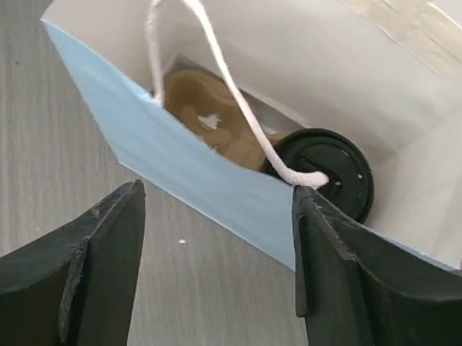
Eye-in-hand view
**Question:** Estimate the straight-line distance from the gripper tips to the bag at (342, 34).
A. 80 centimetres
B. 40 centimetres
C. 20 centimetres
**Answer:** C

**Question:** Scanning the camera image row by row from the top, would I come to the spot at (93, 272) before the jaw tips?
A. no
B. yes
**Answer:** A

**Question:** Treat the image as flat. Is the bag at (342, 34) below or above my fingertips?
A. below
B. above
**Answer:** B

